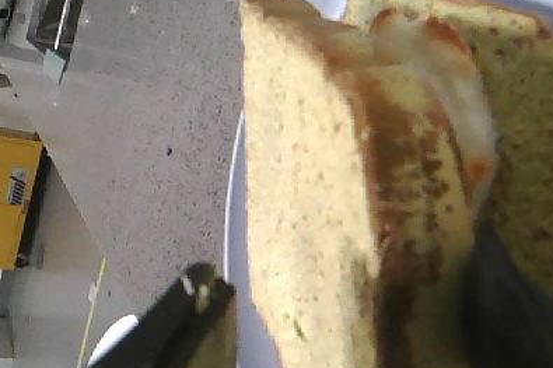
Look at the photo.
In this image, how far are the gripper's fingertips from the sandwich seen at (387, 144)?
Something like 31 mm.
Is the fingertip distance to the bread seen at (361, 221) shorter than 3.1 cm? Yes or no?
Yes
